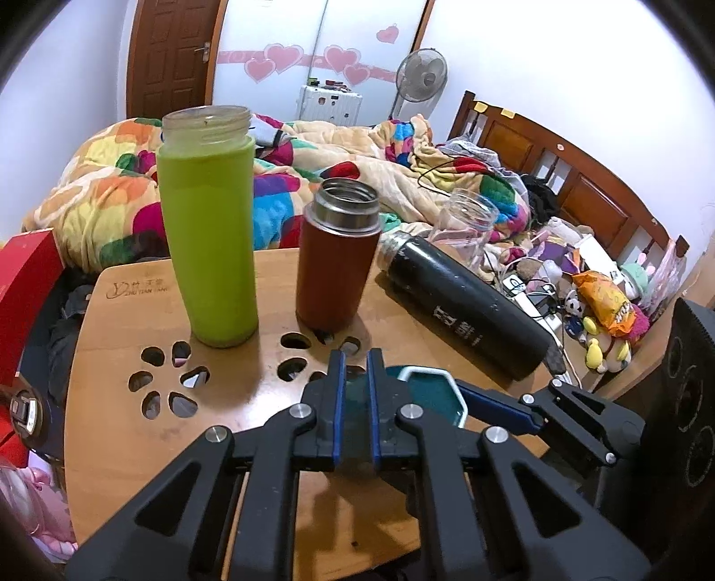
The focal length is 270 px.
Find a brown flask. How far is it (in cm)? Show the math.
Pixel: (338, 254)
Endpoints: (299, 252), (370, 267)
Apparent span = √((370 − 299)² + (267 − 252)²) = 73 px
Actual span ≈ 5.6 cm
Distance = focal length × actual span ÷ apparent span = 270 × 5.6 ÷ 73 = 20.7 cm
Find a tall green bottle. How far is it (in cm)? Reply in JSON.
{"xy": [207, 228], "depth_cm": 14.0}
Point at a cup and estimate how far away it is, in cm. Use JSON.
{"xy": [431, 393], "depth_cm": 12.4}
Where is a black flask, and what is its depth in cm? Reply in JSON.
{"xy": [465, 308], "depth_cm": 25.7}
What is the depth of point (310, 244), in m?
0.193
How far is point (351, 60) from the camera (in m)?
1.589
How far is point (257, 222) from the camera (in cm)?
46.4
